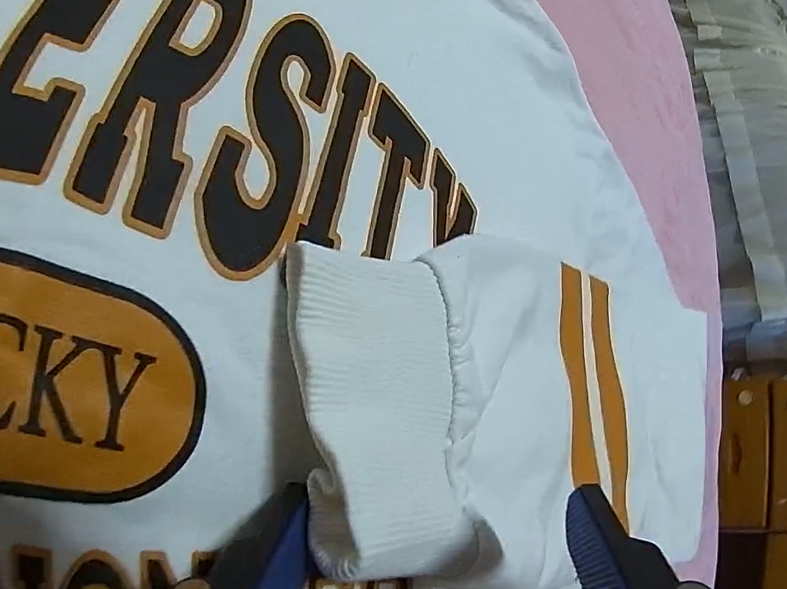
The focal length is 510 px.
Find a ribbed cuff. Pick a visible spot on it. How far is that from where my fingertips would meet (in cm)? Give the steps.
Where the fingertips would meet: at (436, 499), depth ≈ 13.1 cm
Ribbed cuff: at (369, 348), depth ≈ 12.6 cm
Ahead = object depth − fingertip depth = 12.6 − 13.1 = -0.5 cm
Right of the fingertips ≈ -1.7 cm
Down from the fingertips ≈ -4.0 cm
Distance = √(ahead² + right² + down²) = √((-0.5)² + (-1.7)² + (-4.0)²) = 4.4 cm
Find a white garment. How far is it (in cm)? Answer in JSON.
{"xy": [86, 407], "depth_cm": 7.6}
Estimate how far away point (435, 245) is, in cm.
15.1
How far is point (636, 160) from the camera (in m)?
0.316
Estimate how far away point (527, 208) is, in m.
0.195
